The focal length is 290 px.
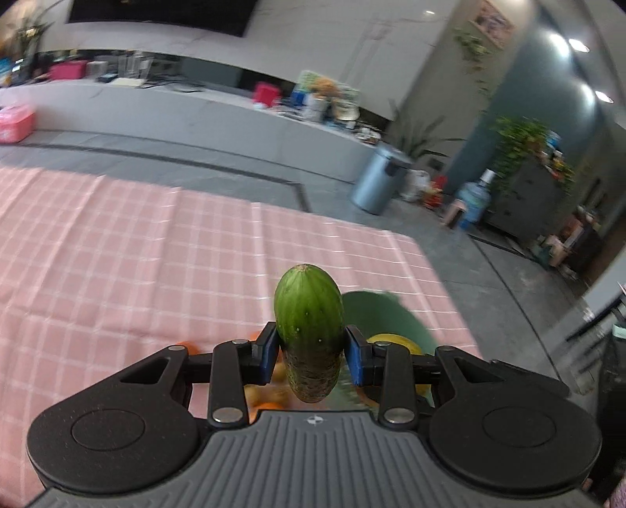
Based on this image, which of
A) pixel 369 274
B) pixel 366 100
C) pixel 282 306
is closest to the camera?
pixel 282 306

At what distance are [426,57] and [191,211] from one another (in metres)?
2.010

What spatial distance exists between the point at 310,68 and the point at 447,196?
5.541 feet

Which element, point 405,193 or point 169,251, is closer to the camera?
point 169,251

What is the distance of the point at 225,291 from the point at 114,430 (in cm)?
36.8

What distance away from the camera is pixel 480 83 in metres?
1.756

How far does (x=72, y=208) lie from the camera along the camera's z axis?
0.375 m

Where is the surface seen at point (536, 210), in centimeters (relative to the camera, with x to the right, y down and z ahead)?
(245.7, -55.6, 251.8)

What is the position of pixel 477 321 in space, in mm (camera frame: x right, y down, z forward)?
(873, 330, 1368)

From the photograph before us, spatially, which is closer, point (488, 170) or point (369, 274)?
point (369, 274)

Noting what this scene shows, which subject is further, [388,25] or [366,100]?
[366,100]

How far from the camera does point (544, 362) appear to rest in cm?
136.4

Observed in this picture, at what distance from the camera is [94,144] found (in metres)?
1.177

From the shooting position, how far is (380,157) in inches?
61.74

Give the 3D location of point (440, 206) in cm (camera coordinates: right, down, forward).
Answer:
(111.1, -47.5, 237.7)

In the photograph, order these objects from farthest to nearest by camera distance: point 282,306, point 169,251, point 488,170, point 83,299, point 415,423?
point 488,170
point 169,251
point 83,299
point 282,306
point 415,423

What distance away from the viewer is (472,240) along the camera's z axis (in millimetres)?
2184

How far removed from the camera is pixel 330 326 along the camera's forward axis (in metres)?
0.121

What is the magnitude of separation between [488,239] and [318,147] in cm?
182.4

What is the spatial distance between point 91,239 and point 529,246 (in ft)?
13.316

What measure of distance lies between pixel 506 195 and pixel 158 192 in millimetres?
2802

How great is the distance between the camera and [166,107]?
4.307ft

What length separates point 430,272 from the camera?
673 millimetres
